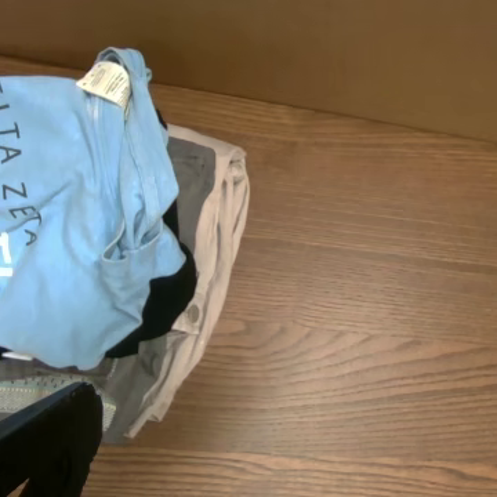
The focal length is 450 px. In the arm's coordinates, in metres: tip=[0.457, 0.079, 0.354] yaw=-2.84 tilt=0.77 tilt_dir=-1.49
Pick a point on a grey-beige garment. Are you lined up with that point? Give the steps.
Grey-beige garment: at (214, 206)
Going straight down, the gripper lands at: (238, 387)
Gap right in the picture ~ -0.033 m
Gap up in the picture ~ 0.163 m
Picture right, in the arm's axes = (cos(yaw), sin(yaw)) = (cos(-2.84), sin(-2.84)) = (-0.955, -0.297)
Picture up, in the arm's axes = (-sin(yaw), cos(yaw)) = (0.297, -0.955)
Move = gap right * picture right + gap up * picture up = -0.033 * (-0.955, -0.297) + 0.163 * (0.297, -0.955) = (0.080, -0.146) m
Target = tip + move = (0.457, 0.079) + (0.080, -0.146) = (0.537, -0.067) m
Length of the move = sqrt(0.080**2 + (-0.146)**2) = 0.166 m
Lined up (within 0.02 m)? 0.166 >= 0.02, so no
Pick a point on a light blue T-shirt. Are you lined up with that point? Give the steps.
Light blue T-shirt: at (25, 206)
Going straight down, the gripper lands at: (238, 387)
Gap right in the picture ~ -0.151 m
Gap up in the picture ~ 0.114 m
Picture right, in the arm's axes = (cos(yaw), sin(yaw)) = (cos(-2.84), sin(-2.84)) = (-0.955, -0.297)
Picture up, in the arm's axes = (-sin(yaw), cos(yaw)) = (0.297, -0.955)
Move = gap right * picture right + gap up * picture up = -0.151 * (-0.955, -0.297) + 0.114 * (0.297, -0.955) = (0.178, -0.064) m
Target = tip + move = (0.457, 0.079) + (0.178, -0.064) = (0.635, 0.015) m
Length of the move = sqrt(0.178**2 + (-0.064)**2) = 0.189 m
Lined up (within 0.02 m)? 0.189 >= 0.02, so no
